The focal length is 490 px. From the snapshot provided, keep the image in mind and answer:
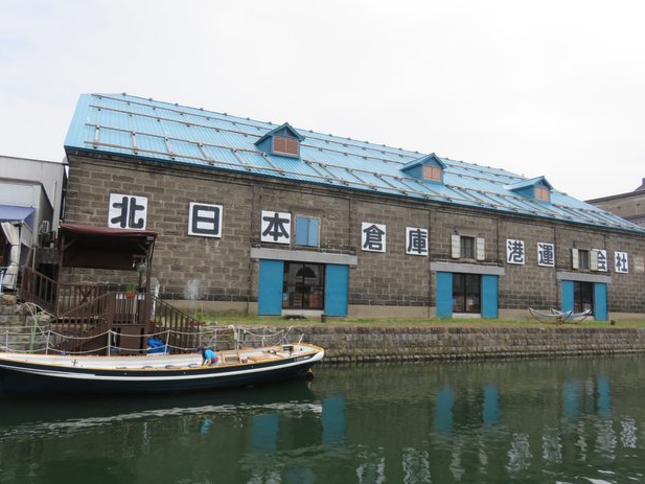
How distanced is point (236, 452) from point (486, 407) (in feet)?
24.3

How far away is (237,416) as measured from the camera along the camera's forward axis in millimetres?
11896

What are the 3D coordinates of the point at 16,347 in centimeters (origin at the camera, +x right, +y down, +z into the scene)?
(-847, 292, 1365)

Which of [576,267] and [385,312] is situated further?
[576,267]

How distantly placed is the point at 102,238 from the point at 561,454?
13.5 m

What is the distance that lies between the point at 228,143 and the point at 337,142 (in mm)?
9900

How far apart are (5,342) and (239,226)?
10.7 m

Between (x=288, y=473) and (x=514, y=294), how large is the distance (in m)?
24.4

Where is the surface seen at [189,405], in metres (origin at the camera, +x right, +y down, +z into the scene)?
(-3.46, 4.25, 12.88)

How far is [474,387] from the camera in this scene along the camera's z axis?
53.0ft

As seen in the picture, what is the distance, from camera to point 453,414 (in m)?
12.7

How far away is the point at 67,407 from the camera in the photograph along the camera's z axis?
12062 millimetres

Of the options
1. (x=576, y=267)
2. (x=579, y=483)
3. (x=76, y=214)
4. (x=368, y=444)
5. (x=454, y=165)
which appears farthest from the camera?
(x=454, y=165)

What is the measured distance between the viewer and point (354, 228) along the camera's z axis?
2507 cm

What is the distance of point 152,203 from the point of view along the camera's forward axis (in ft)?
68.3

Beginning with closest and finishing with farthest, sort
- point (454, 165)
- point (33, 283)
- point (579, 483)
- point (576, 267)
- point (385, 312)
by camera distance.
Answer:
point (579, 483)
point (33, 283)
point (385, 312)
point (576, 267)
point (454, 165)

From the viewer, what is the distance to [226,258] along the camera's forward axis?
22.0m

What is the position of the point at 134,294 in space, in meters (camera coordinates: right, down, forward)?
(-5.71, 1.58, 14.99)

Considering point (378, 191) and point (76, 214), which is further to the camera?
point (378, 191)

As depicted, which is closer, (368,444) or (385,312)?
(368,444)

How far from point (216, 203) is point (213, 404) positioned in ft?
36.2

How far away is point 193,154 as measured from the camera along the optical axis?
22.9m

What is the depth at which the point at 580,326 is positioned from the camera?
26.9 meters
